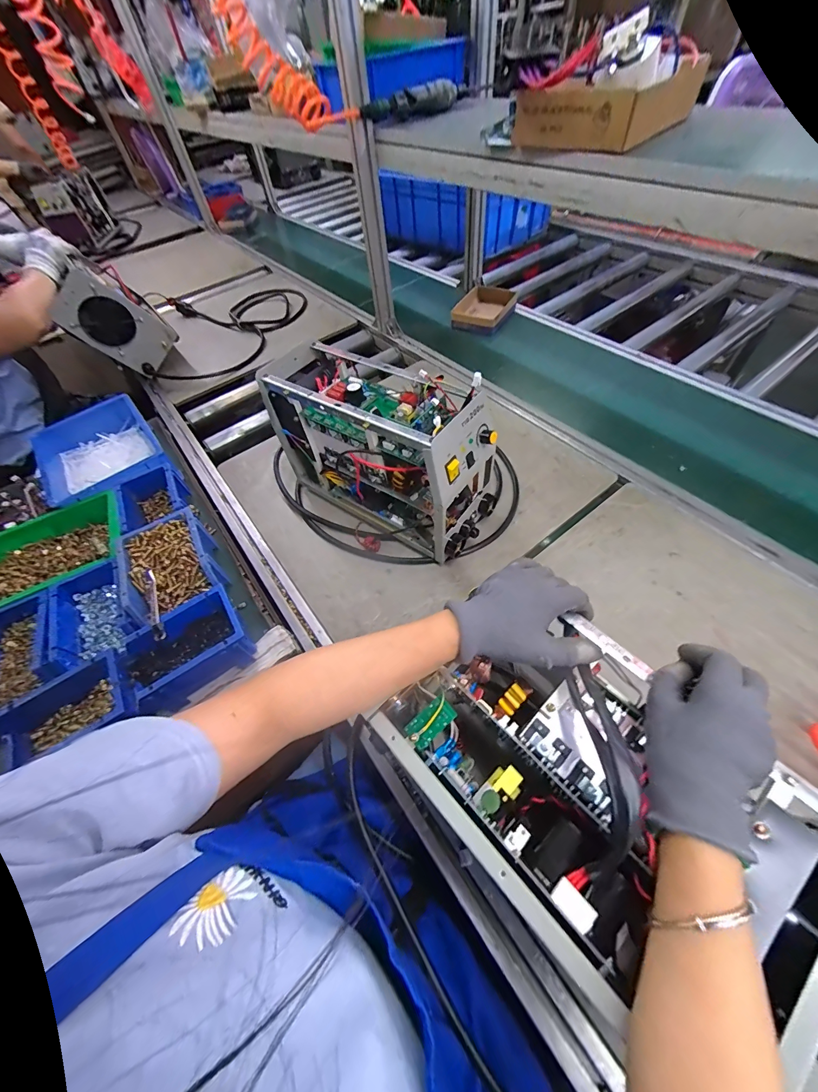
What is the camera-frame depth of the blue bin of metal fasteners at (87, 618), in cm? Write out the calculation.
Opposite edges: (47, 660), (140, 623)
Actual size parallel to the image plane ≈ 14.6 cm
Size in pixels = sqrt((140 - 47)^2 + (660 - 623)^2) = 100 px
Focal length ≈ 370 px
Depth = focal length * actual size / size in pixels = 370 * 14.6 / 100 = 54.0 cm
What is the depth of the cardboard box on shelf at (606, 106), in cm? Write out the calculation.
Opposite edges: (512, 132), (697, 98)
Actual size parallel to the image plane ≈ 27.6 cm
Size in pixels = sqrt((697 - 512)^2 + (132 - 98)^2) = 188 px
Depth = focal length * actual size / size in pixels = 370 * 27.6 / 188 = 54.3 cm
